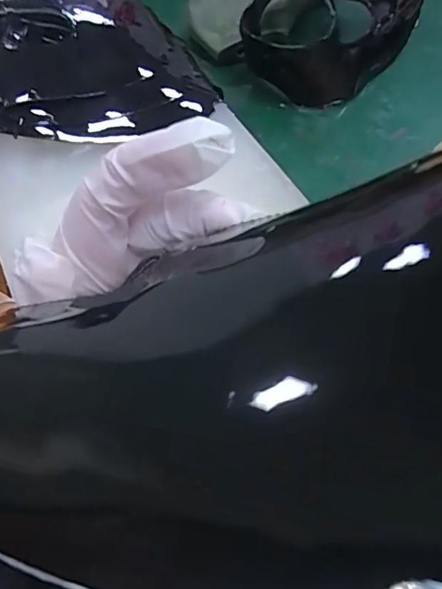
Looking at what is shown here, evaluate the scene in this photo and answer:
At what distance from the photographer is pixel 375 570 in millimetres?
233

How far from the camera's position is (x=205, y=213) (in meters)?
0.144

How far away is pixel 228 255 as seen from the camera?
0.392 feet

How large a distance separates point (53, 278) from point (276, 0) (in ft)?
1.877

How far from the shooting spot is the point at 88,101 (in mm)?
401

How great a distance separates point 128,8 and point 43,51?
118 millimetres

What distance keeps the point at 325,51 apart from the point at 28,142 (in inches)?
12.32

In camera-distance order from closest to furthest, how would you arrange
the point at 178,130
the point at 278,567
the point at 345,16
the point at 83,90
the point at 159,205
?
the point at 178,130 < the point at 159,205 < the point at 278,567 < the point at 83,90 < the point at 345,16

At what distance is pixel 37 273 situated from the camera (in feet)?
0.426

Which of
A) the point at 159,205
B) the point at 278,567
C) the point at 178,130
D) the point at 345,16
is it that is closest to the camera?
the point at 178,130

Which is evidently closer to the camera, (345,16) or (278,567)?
(278,567)

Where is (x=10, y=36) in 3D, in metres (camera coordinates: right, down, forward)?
(-0.187, -0.227, 0.404)

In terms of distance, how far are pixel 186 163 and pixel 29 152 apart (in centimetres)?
33.6

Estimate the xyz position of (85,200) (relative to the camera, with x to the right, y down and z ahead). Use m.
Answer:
(-0.044, -0.030, 0.147)

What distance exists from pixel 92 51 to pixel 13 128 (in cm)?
10.9

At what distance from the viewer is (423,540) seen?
0.783 ft

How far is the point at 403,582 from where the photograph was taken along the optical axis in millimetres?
232

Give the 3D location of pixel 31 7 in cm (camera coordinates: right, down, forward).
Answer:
(-17.4, -26.1, 42.0)

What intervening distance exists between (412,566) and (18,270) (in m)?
0.238

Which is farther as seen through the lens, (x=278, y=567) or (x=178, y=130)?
(x=278, y=567)

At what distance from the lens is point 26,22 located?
41.5cm

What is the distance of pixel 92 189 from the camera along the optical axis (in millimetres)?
144
